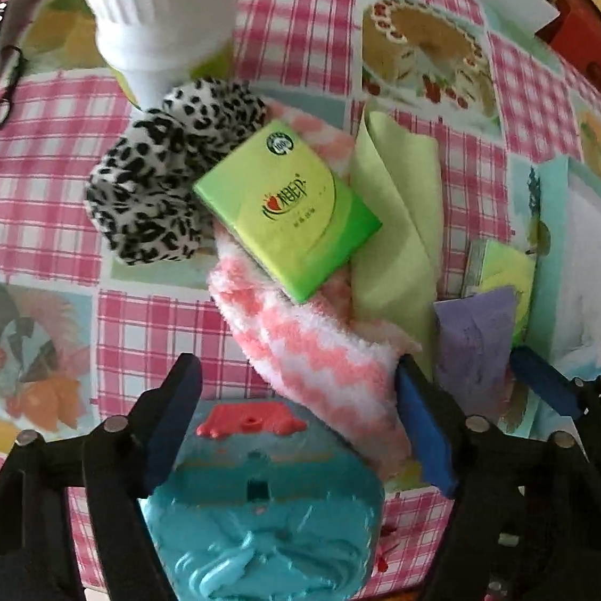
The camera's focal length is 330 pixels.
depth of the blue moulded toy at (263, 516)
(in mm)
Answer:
74 mm
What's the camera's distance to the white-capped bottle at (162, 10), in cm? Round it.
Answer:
7 cm
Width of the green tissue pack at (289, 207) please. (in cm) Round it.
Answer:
6 cm
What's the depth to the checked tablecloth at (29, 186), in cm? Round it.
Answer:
13 cm
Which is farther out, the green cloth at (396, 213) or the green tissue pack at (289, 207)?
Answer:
The green cloth
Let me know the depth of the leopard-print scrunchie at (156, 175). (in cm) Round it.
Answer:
11 cm
